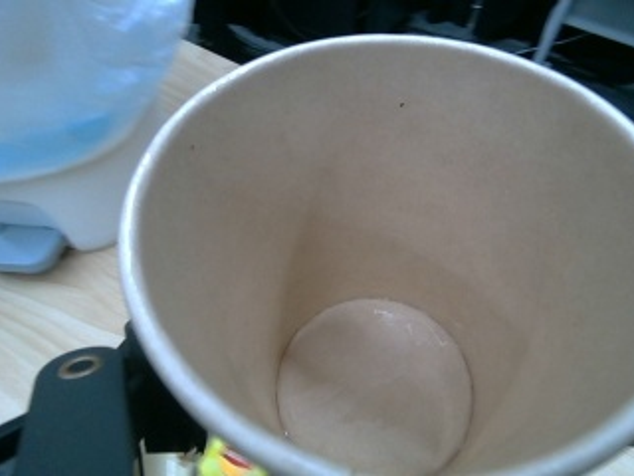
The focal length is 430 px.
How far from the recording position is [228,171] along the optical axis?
9.2 centimetres

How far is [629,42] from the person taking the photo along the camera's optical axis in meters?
1.430

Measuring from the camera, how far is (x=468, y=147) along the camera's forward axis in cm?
10.3

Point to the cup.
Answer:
(385, 288)

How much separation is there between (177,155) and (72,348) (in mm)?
311

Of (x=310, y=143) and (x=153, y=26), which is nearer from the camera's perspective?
(x=310, y=143)

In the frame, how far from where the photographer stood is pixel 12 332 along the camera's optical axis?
1.099 feet

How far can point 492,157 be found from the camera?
9.9 cm

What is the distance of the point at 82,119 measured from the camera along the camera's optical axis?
0.916 feet

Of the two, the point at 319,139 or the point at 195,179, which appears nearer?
the point at 195,179

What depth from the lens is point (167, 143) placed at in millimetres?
76

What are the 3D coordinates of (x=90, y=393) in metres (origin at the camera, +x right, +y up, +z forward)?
(-0.033, -0.022, 0.063)

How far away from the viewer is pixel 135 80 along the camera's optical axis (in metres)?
0.288

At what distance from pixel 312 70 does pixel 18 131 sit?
9.74 inches

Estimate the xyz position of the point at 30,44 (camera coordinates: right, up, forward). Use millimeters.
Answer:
(-154, 104, 238)

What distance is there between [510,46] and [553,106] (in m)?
2.134

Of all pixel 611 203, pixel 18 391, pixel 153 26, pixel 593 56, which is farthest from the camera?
pixel 593 56

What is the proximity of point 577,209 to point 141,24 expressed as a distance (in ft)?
0.920
